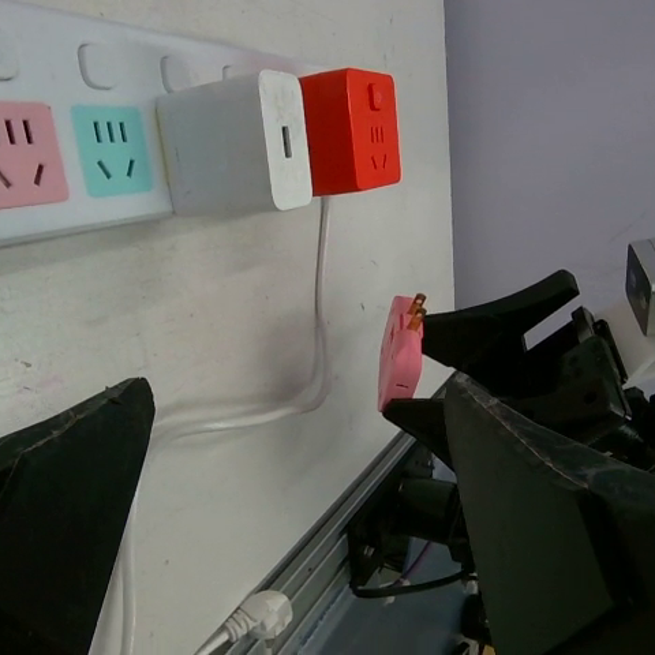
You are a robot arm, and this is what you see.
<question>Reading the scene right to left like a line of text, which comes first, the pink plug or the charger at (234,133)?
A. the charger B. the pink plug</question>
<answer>B.</answer>
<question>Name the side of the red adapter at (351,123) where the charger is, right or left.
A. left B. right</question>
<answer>A.</answer>
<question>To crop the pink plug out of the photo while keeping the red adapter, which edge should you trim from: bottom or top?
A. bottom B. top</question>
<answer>A.</answer>
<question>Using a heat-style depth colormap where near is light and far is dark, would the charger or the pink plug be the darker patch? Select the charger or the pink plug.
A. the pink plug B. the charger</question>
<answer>A.</answer>
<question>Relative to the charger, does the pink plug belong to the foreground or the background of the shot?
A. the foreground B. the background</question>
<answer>B.</answer>
